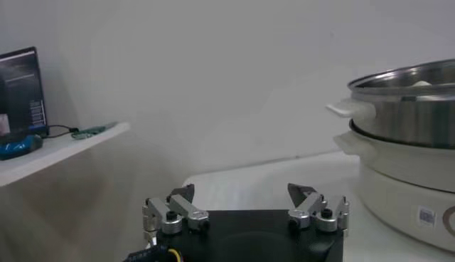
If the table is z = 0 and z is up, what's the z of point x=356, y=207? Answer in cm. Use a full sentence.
Relative to the table, the height of point x=356, y=207 is 0 cm.

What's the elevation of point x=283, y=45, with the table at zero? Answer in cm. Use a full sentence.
Relative to the table, the height of point x=283, y=45 is 32 cm.

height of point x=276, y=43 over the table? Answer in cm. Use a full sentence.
Point x=276, y=43 is 33 cm above the table.

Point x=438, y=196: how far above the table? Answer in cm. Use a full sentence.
Point x=438, y=196 is 8 cm above the table.

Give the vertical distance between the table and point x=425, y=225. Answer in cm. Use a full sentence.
Point x=425, y=225 is 4 cm above the table.

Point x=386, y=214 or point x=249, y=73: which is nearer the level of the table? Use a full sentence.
Of point x=386, y=214 and point x=249, y=73, point x=386, y=214 is lower.

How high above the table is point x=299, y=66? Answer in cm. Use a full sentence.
Point x=299, y=66 is 26 cm above the table.

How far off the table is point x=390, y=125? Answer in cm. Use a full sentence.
Point x=390, y=125 is 17 cm above the table.

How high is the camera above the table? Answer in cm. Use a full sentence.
The camera is 28 cm above the table.

